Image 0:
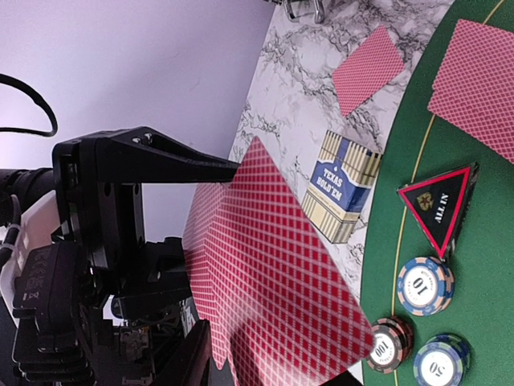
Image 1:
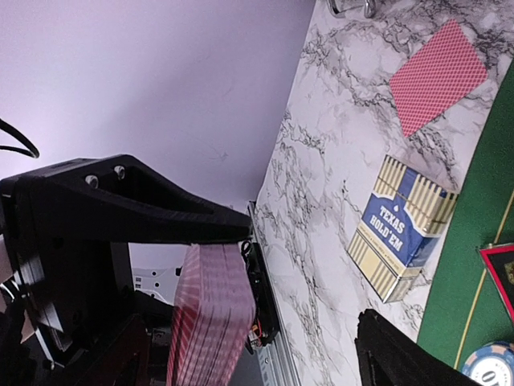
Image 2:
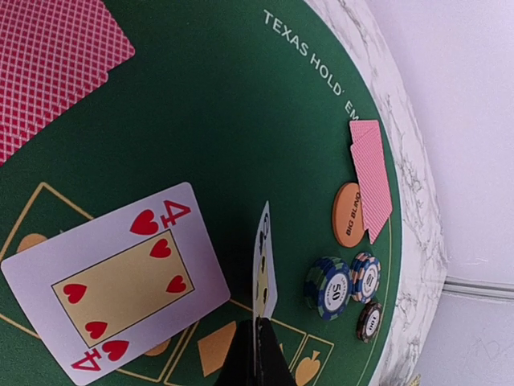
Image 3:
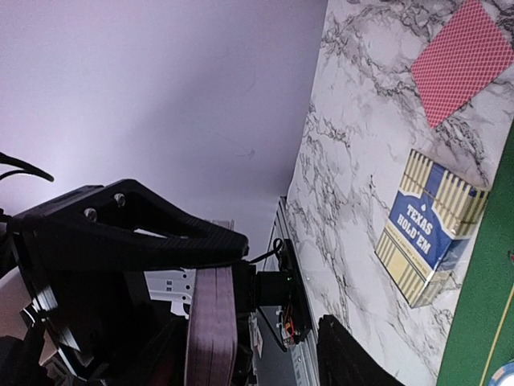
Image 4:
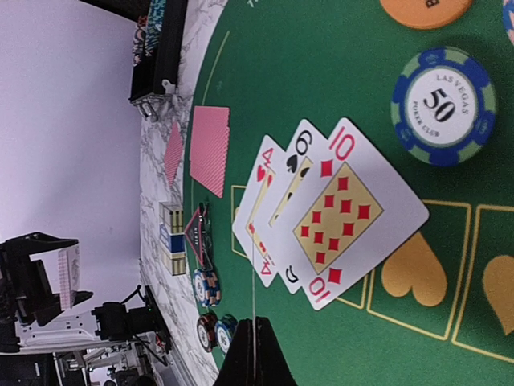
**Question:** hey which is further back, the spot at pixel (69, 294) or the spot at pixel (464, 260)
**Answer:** the spot at pixel (69, 294)

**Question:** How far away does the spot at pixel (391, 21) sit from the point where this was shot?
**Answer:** ~96 mm

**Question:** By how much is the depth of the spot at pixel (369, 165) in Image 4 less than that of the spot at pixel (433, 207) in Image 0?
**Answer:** 40 mm

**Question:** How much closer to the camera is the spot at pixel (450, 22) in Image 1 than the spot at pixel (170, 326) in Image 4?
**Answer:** 342 mm

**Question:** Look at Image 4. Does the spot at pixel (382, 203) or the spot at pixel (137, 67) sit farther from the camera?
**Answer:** the spot at pixel (137, 67)

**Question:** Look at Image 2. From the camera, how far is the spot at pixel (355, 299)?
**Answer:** ~203 mm

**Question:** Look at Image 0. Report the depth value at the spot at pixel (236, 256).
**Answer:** ~111 mm

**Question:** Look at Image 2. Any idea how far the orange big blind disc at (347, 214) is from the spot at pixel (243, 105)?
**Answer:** ~111 mm

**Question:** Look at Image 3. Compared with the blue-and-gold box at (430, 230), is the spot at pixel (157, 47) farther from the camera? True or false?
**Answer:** true

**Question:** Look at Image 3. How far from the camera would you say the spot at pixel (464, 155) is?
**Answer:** ~140 mm

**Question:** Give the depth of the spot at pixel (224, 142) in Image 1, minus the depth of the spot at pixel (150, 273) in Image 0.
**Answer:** 386 mm

